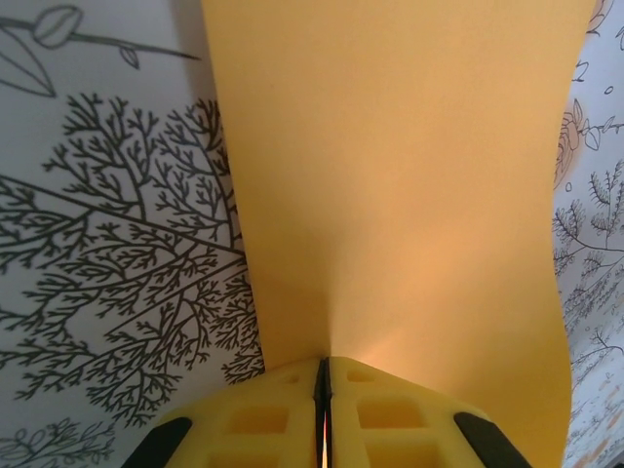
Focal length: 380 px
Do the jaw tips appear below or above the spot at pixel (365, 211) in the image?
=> below
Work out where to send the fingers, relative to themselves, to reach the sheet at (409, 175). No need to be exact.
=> right: 2cm; up: 5cm; forward: 1cm
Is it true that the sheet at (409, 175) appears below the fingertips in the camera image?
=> no
